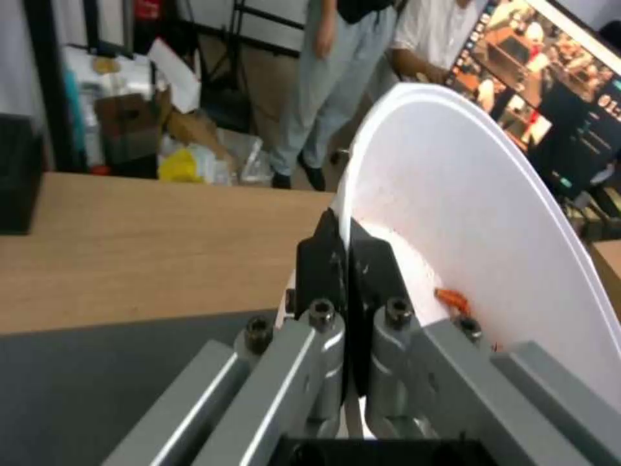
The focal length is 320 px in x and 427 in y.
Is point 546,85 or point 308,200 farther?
point 546,85

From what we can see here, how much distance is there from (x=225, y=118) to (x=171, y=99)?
0.363 metres

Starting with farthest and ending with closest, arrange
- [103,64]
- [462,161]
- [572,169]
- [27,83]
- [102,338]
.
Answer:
[572,169] → [103,64] → [27,83] → [102,338] → [462,161]

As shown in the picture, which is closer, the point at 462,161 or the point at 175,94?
the point at 462,161

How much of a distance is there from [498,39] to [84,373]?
4.937 ft

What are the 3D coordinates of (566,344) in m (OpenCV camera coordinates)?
(0.175, 0.058, 0.211)

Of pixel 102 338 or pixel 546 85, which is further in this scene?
pixel 546 85

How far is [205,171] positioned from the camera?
1.604m

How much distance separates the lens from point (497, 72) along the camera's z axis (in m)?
1.255

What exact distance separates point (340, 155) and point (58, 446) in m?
2.114

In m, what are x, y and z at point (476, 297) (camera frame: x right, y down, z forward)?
(0.130, 0.039, 0.244)

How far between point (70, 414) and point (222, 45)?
8.105ft

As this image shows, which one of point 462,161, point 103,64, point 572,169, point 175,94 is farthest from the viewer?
point 175,94

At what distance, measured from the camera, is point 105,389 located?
17.56 inches

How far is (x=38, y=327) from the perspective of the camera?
0.457 metres

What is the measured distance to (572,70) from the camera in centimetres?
113.9

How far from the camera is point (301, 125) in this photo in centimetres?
175.7

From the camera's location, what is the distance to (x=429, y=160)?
0.744 feet

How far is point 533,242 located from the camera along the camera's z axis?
0.730ft

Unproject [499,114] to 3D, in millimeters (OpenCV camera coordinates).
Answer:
(778, -360, 1281)

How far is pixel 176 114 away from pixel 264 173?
1.769 feet

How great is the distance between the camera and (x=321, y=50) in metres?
1.415

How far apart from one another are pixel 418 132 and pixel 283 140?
169.3 centimetres
